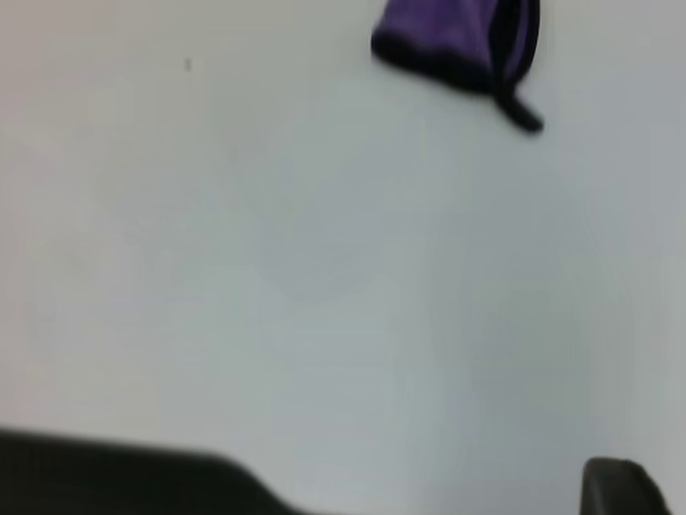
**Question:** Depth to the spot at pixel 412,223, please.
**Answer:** 0.510 meters

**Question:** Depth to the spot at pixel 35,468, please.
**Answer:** 1.406 meters

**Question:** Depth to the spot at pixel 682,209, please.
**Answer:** 0.506 meters

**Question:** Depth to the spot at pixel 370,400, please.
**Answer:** 0.469 meters

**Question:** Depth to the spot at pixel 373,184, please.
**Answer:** 0.521 meters

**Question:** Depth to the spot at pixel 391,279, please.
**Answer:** 0.497 meters

